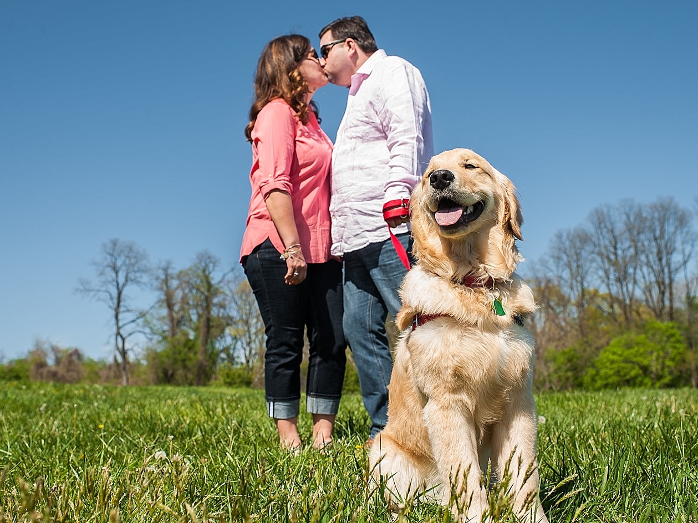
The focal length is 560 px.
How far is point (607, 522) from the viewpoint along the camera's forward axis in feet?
6.78

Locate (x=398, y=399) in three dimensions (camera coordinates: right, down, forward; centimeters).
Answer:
(24, 67, 275)

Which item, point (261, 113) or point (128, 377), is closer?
point (261, 113)

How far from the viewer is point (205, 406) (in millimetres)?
5976

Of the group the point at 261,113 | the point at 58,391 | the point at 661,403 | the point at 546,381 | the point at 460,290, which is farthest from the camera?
the point at 546,381

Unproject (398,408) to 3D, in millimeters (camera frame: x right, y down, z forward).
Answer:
(242, 709, 2726)

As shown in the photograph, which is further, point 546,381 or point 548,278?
point 548,278

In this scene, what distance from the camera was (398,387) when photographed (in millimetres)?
2763

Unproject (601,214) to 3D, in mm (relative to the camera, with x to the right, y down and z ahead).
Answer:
(16351, -3041, 36102)

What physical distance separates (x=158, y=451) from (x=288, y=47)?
2.77 metres

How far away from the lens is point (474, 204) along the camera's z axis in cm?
274

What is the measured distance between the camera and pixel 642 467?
2543 mm

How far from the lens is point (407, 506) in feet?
5.95

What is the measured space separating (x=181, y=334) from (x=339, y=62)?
33.5 m

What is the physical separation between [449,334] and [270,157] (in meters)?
1.87

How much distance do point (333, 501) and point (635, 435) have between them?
6.98 feet

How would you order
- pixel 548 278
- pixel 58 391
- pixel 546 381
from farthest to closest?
pixel 548 278 → pixel 546 381 → pixel 58 391

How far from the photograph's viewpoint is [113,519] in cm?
123

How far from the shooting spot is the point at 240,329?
32238 millimetres

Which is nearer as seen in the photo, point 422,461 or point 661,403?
point 422,461

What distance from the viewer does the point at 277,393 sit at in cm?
384

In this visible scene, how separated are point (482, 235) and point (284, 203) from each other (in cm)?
140

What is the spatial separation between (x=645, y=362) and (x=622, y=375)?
1.28 metres
